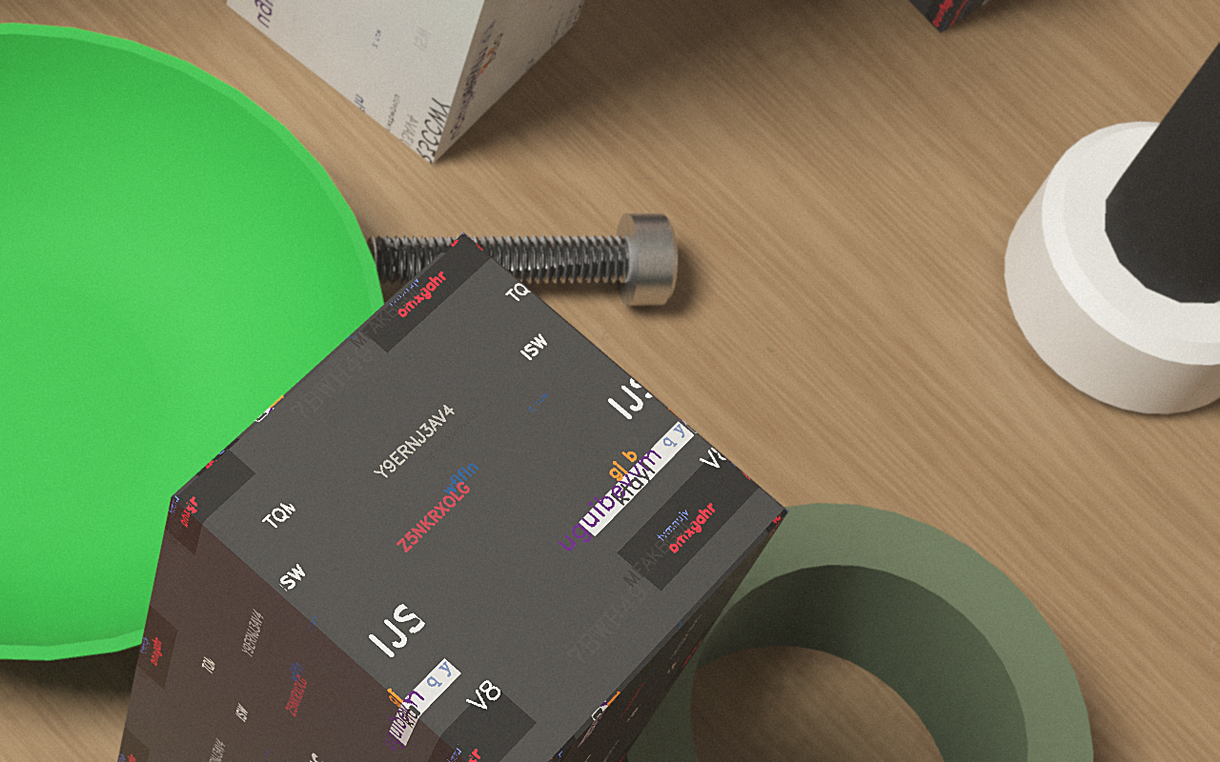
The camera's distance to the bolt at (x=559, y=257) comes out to 26.3 in.
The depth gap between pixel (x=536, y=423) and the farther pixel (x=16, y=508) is 7.1 in.
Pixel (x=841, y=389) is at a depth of 27.1 in.
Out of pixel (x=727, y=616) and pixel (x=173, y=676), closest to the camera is pixel (x=173, y=676).
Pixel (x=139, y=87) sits 25.3 in from the camera.
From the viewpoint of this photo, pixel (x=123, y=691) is 24.0 in away.
